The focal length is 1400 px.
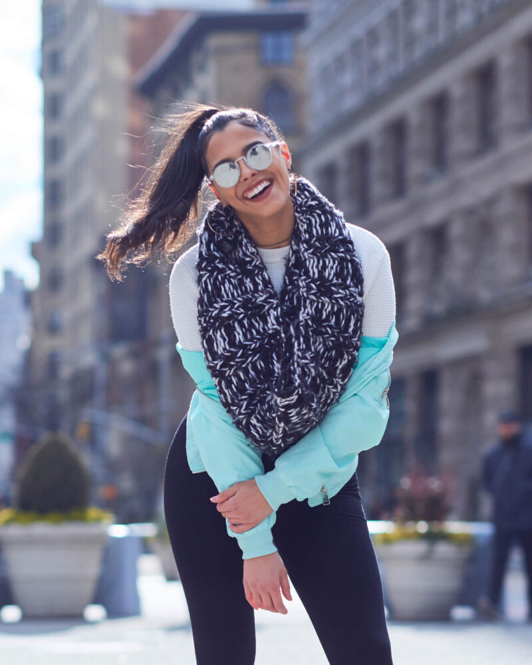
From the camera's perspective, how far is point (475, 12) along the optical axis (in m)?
37.1

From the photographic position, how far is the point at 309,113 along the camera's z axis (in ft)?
168

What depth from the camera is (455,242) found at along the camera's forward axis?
125 ft

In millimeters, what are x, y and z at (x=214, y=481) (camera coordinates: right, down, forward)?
(-124, 358, 3357)

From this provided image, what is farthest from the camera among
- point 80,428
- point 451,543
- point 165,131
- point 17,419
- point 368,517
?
point 17,419

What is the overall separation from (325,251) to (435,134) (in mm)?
38153

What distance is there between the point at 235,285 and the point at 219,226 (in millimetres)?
205

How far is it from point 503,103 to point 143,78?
4583 cm

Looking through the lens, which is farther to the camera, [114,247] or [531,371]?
[531,371]

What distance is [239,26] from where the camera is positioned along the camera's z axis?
234 ft

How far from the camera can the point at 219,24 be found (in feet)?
230

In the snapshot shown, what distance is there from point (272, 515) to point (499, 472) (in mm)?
9747

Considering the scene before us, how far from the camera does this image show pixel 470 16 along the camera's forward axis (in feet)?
123

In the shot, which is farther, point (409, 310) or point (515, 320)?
point (409, 310)

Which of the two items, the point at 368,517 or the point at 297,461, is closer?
the point at 297,461

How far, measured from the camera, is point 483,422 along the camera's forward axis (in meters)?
35.8

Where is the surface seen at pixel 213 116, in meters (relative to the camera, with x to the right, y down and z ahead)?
(-0.13, -0.55, 3.55)

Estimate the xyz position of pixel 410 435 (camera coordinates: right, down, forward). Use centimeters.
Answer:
(414, 296, 4006)

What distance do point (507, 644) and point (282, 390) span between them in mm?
6875

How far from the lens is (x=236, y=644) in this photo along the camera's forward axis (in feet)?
11.0

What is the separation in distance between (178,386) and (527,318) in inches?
1666

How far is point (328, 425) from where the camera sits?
333 centimetres

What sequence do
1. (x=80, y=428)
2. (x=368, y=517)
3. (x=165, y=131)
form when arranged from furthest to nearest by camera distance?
(x=80, y=428) → (x=368, y=517) → (x=165, y=131)
